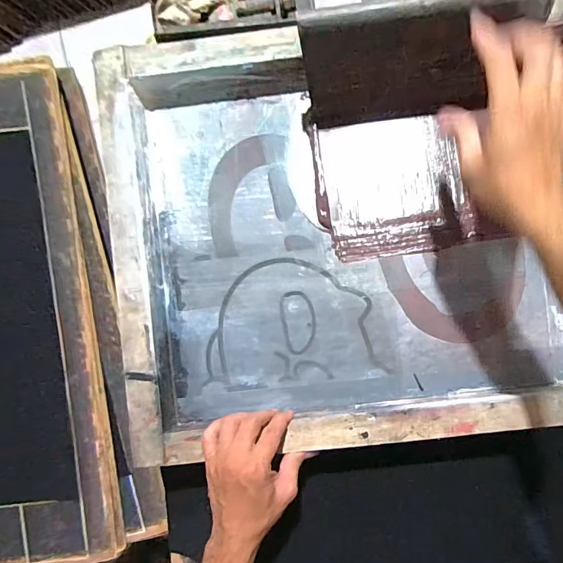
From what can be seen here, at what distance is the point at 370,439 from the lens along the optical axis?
426mm

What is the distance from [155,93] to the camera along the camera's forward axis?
0.571 m

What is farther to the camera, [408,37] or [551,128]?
[408,37]

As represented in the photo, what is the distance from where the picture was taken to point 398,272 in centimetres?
48.6

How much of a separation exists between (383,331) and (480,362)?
0.124m

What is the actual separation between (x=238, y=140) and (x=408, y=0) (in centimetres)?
23.3

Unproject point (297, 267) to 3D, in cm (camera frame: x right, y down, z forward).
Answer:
(2.4, -1.0, 51.2)

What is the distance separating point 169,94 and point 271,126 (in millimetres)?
130

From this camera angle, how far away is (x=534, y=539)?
1.418ft

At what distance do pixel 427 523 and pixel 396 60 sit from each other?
553 mm

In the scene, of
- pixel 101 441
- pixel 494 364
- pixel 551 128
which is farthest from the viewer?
pixel 101 441

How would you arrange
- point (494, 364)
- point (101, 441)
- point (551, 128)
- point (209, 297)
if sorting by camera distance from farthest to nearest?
point (101, 441) > point (209, 297) > point (494, 364) > point (551, 128)

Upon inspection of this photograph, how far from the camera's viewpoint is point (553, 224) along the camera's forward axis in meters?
0.303

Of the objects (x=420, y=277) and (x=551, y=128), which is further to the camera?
(x=420, y=277)

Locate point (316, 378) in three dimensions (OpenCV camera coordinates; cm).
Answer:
(4.5, 12.2, 48.3)

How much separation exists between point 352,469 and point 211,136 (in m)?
0.462

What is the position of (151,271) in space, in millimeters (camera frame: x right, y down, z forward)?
(-145, -3, 516)

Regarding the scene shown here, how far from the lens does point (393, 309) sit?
1.565 feet

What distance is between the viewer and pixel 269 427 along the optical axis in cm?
42.3

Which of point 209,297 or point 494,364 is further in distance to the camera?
point 209,297

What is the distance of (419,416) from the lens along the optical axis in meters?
0.417

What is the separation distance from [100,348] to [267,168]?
415mm

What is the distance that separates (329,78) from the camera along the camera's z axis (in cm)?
48.7
